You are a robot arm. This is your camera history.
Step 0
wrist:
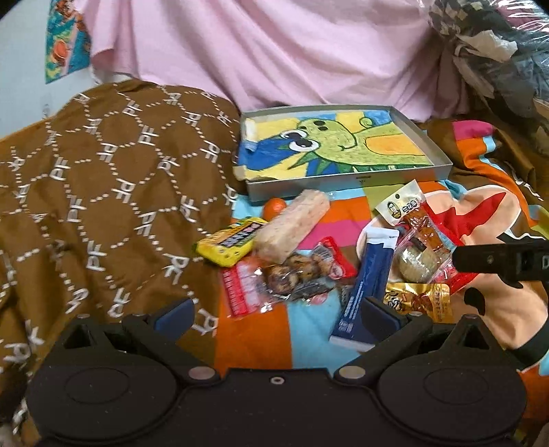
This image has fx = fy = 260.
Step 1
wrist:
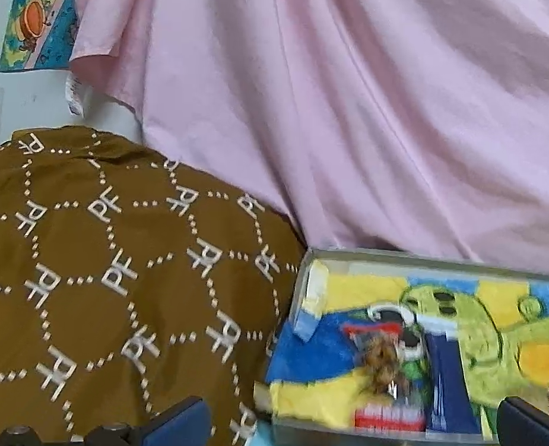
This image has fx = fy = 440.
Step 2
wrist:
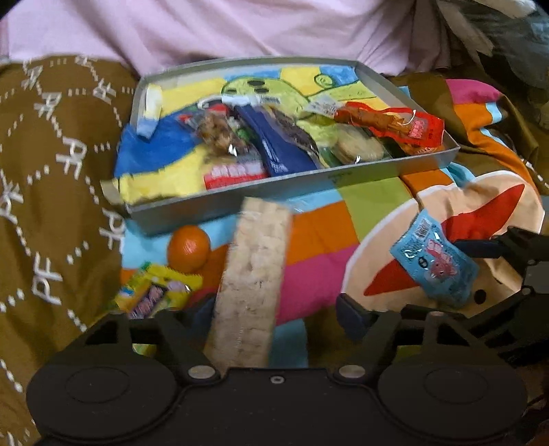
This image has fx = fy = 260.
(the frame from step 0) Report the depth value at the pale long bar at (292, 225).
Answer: 28.9 cm
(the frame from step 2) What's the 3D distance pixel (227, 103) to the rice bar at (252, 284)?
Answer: 23.9 cm
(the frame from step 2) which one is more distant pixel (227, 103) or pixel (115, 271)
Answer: pixel (227, 103)
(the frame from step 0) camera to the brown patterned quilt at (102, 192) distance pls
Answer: 27.3 cm
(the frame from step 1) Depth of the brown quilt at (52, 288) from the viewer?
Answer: 32.7 cm
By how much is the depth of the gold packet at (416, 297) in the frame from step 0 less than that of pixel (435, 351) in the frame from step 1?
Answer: 12.0 cm
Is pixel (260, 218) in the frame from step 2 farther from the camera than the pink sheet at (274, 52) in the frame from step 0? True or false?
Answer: false
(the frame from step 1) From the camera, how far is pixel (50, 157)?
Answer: 42.1 cm
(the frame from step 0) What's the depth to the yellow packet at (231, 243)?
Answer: 28.7 cm
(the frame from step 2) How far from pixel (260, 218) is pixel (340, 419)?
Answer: 11.8 cm
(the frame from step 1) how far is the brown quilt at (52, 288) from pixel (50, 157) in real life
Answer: 16.1 cm
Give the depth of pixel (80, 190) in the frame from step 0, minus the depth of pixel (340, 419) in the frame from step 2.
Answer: 21.3 cm
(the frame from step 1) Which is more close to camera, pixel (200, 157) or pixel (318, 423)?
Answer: pixel (318, 423)
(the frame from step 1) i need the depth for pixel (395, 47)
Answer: 48.9 cm
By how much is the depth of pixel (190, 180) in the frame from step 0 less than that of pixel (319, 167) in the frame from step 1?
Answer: 18.4 cm
